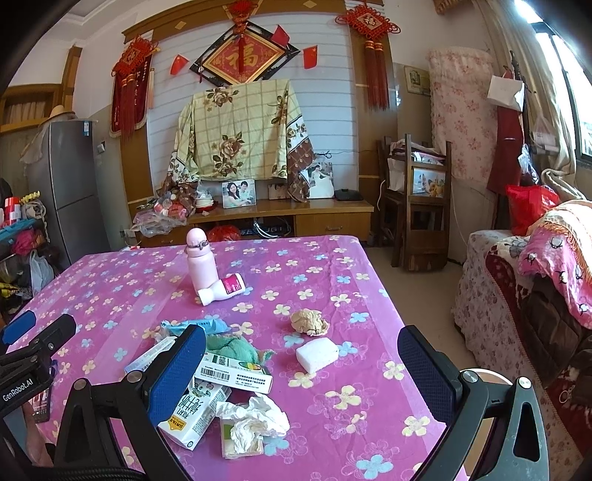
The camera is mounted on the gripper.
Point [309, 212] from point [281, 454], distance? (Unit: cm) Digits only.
141.7
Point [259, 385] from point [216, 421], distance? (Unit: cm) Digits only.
8.9
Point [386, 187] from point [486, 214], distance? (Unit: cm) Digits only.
81.6
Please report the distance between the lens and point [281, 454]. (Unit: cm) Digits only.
20.8
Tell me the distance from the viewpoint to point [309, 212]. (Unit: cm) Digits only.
150.2
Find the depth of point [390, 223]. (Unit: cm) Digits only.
169.1
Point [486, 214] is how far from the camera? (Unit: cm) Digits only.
119.6
